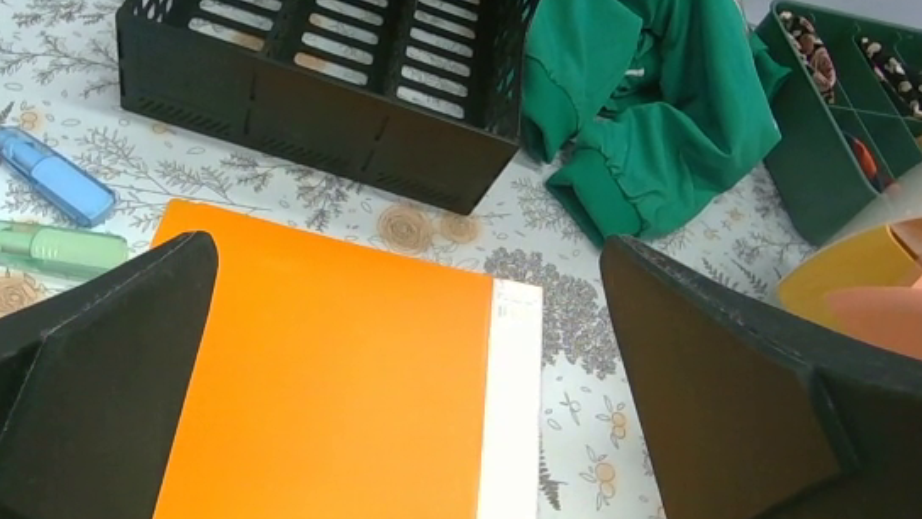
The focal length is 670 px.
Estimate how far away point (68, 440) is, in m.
0.09
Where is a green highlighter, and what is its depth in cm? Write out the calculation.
Pixel: (39, 246)
Edge pixels: (42, 271), (49, 226)
Span in pixels = sqrt((49 - 42)^2 + (271 - 226)^2) = 46 px
Real span: about 2.5 cm
Distance = focal length * real span / span in pixels = 670 * 2.5 / 46 = 36.4 cm
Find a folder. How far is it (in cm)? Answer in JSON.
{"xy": [336, 402], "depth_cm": 37.3}
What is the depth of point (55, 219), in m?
0.39
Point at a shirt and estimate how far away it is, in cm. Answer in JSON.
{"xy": [646, 46], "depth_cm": 57.0}
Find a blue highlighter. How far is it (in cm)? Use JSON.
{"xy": [51, 175], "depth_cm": 38.9}
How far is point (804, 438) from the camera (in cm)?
7.4
